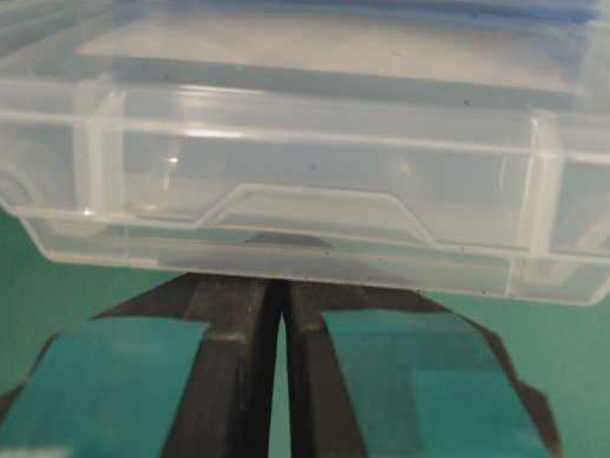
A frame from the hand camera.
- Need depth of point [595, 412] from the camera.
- about 30.0 cm
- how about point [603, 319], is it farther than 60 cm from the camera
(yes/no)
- no
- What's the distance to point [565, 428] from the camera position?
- about 30.3 cm
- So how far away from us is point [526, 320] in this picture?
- about 28.9 cm
